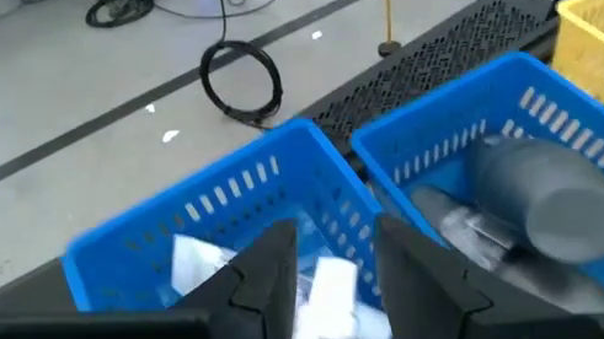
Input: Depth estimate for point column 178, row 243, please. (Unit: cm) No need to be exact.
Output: 18
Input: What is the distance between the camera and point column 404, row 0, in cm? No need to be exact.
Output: 164
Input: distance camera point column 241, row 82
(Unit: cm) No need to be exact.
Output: 146
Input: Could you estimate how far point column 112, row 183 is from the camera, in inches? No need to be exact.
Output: 51
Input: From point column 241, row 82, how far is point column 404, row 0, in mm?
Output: 772
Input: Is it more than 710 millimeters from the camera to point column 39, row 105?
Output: yes
